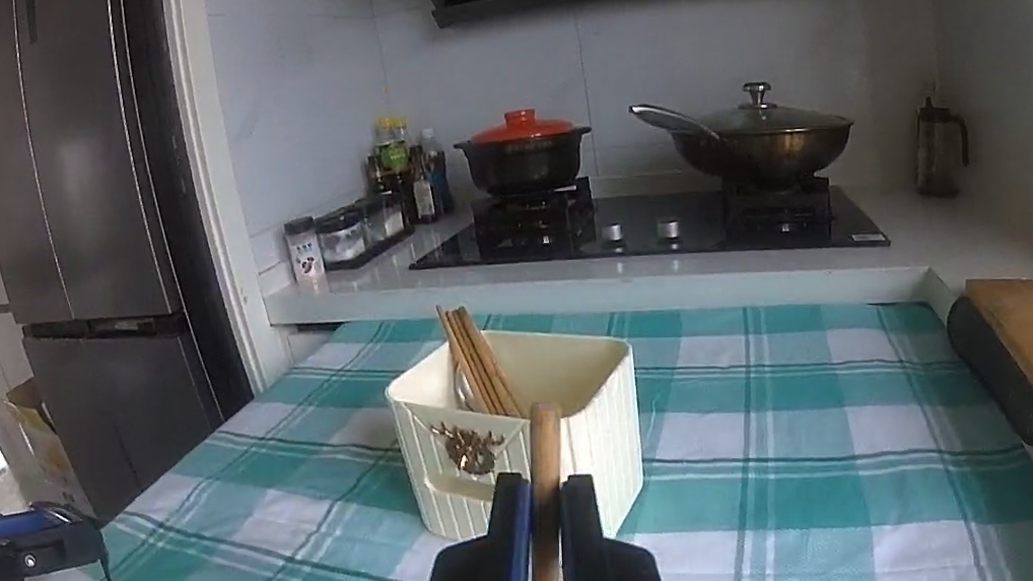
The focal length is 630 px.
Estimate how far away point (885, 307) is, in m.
0.722
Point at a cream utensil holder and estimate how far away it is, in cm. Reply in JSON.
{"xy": [598, 436], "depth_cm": 40.6}
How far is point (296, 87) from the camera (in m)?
1.082
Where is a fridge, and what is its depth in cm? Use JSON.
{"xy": [63, 111], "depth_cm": 93.2}
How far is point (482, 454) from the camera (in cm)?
41.2
